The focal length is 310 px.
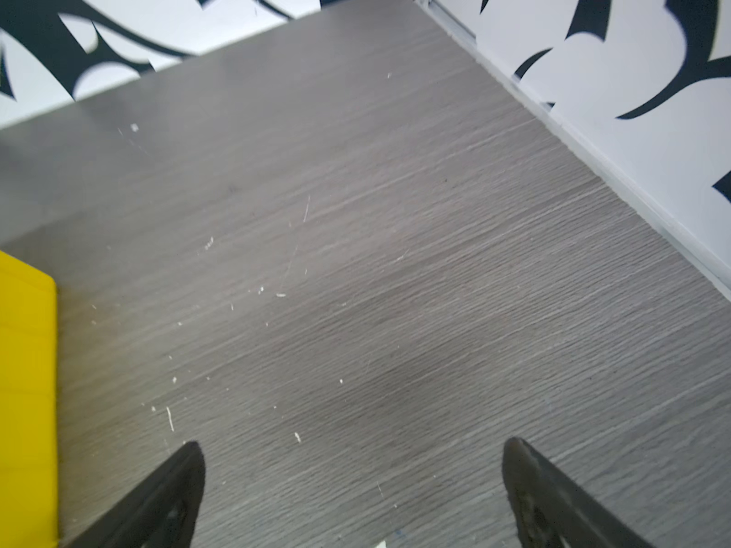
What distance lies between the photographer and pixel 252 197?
292 mm

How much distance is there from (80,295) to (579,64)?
51.1 cm

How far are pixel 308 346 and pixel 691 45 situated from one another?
1.137ft

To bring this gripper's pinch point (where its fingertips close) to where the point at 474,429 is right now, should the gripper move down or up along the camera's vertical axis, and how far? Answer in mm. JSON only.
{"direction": "down", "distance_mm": 39}

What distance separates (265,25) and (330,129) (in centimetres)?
25.6

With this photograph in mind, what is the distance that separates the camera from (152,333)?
0.798ft

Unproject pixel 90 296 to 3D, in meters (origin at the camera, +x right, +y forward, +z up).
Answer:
(-0.241, 0.266, -0.018)

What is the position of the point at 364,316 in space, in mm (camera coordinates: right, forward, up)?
(-1, 227, -30)

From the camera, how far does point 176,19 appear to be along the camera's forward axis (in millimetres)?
412

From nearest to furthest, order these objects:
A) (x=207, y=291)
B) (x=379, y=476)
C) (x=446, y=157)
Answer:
(x=379, y=476) < (x=207, y=291) < (x=446, y=157)

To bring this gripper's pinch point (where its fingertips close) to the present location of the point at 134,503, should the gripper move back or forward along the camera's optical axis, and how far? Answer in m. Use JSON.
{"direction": "back", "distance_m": 0.027}

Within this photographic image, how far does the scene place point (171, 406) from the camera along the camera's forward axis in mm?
217

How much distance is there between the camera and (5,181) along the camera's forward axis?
360 mm

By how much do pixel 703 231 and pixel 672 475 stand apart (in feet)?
0.664

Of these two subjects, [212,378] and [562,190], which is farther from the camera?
[562,190]

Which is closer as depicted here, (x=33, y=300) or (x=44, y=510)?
(x=44, y=510)

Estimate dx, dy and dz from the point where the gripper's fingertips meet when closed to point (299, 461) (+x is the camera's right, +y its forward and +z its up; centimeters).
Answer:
(-3.9, 9.8, -6.0)

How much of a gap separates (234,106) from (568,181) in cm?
36.0

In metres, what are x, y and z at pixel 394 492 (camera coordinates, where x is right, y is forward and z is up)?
(0.017, 0.180, -0.120)

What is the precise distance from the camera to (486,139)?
0.963 feet

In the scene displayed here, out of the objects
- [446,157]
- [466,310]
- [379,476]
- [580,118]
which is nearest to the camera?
[379,476]

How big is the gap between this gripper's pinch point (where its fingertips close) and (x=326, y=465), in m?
0.115

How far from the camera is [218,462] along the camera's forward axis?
7.81 inches

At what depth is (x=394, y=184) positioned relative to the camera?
0.279 m

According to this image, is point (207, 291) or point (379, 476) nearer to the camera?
point (379, 476)

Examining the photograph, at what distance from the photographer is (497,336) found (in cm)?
21.1

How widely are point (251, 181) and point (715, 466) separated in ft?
1.237
